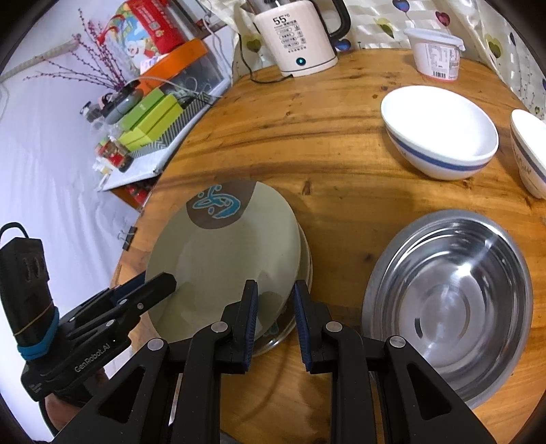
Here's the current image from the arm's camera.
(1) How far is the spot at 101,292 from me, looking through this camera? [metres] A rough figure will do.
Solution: Maybe 0.16 metres.
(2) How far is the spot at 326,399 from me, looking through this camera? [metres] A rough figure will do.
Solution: Maybe 0.11 metres.
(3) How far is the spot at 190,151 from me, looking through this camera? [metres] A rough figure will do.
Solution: Maybe 0.38 metres.
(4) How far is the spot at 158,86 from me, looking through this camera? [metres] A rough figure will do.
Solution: Maybe 0.47 metres.
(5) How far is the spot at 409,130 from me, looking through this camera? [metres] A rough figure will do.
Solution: Maybe 0.12 metres.
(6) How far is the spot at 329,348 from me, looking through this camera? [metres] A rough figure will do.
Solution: Maybe 0.07 metres.
